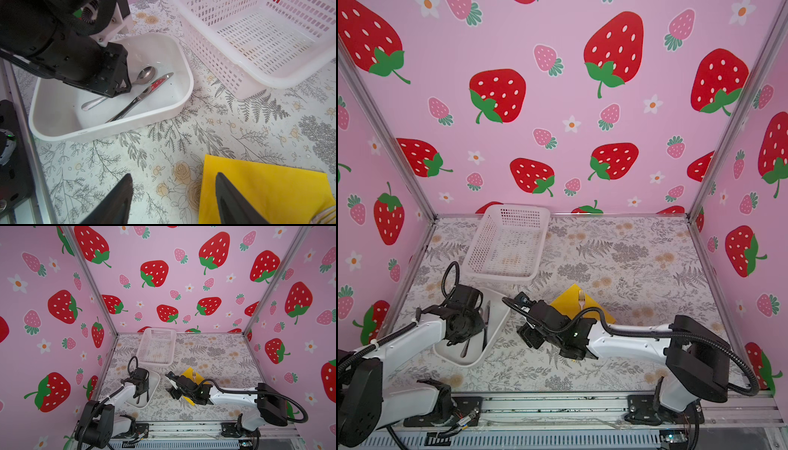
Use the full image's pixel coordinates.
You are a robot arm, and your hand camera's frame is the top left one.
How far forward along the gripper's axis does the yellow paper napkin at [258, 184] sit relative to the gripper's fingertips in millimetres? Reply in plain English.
Ignoring sideways offset, the yellow paper napkin at [258, 184] is ahead of the fingertips along the tool axis by 61mm.
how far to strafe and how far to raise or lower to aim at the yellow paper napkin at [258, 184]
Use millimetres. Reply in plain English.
Depth aside, aligning with the yellow paper napkin at [258, 184] needs a move of 133mm to the right and 97mm down.
